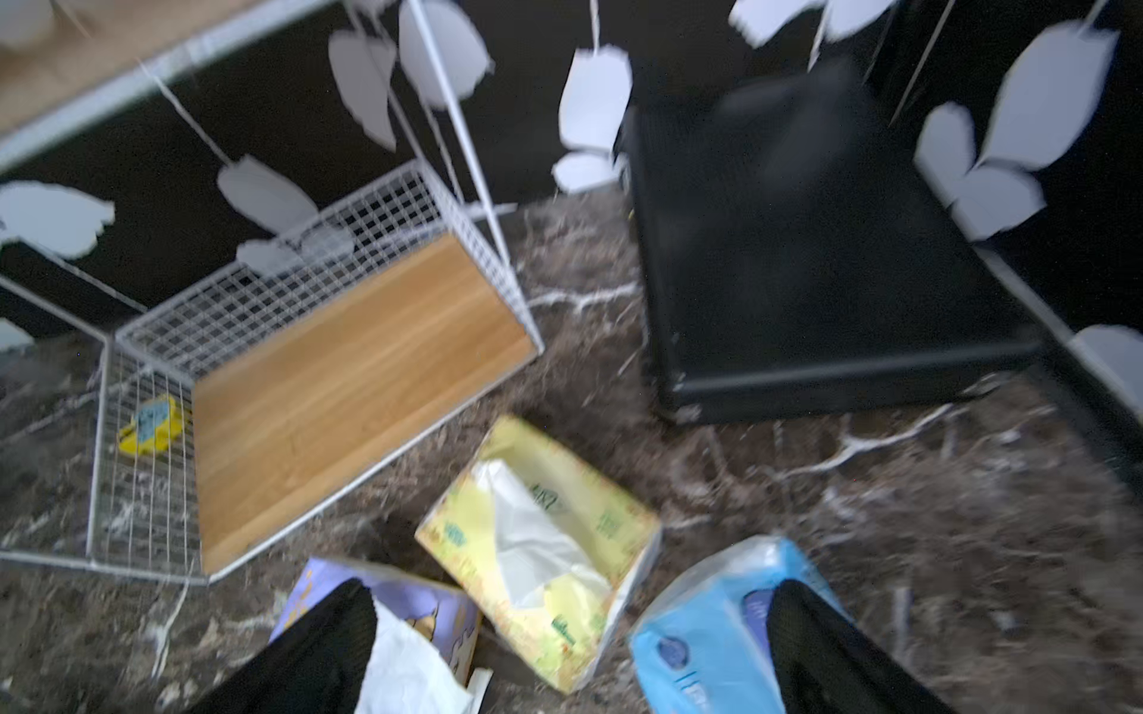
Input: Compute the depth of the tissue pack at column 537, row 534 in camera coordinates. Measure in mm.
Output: Close to 220 millimetres.
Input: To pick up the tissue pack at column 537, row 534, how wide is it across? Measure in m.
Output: Just about 0.123 metres.
